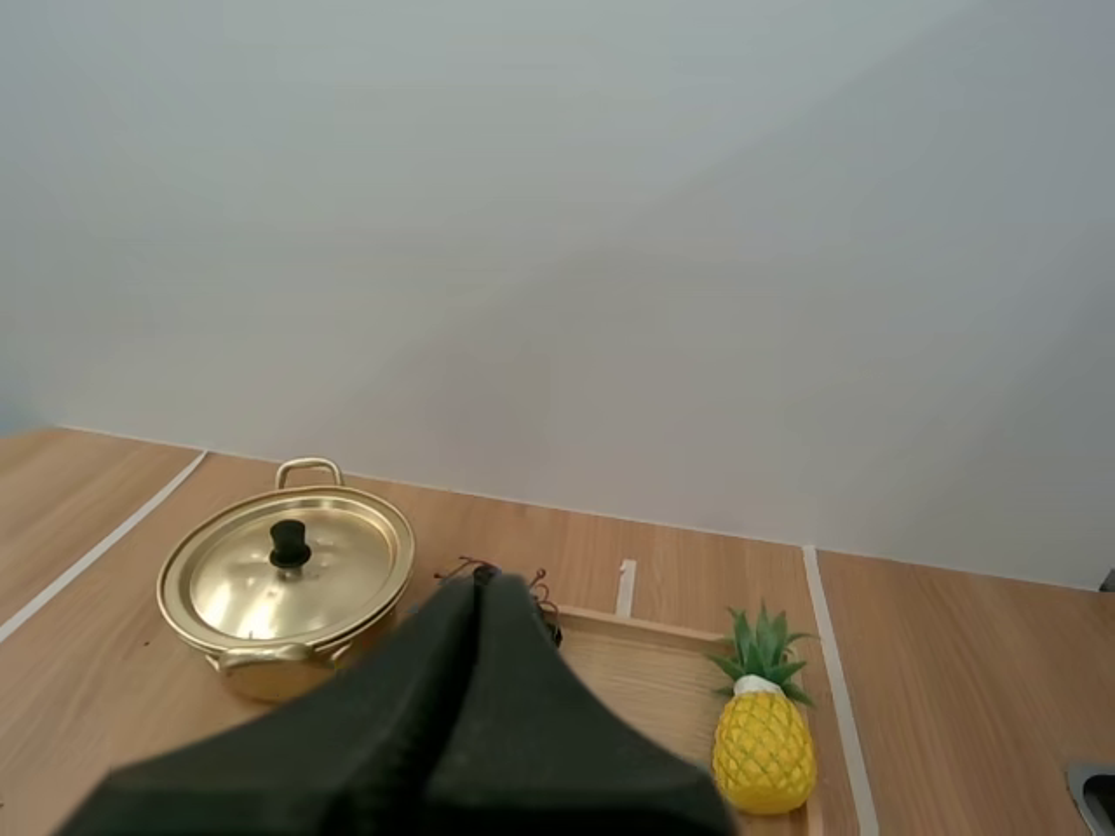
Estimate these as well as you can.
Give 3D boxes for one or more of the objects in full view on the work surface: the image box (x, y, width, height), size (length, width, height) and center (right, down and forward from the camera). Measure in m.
gold pot with lid: [157, 458, 258, 244]; [0.318, 0.164, 0.100]; [-0.221, 0.092, 0.529] m

